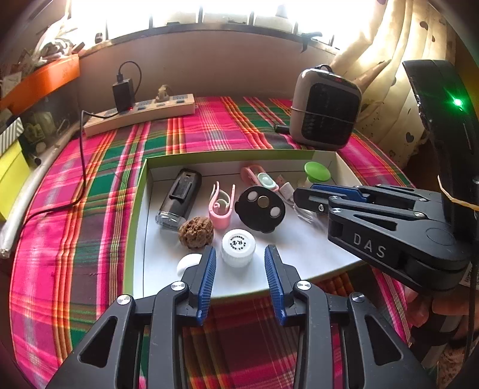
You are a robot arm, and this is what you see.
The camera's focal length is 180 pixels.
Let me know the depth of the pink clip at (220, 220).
160 mm
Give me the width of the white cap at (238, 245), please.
26 mm
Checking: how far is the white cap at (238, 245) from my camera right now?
140 mm
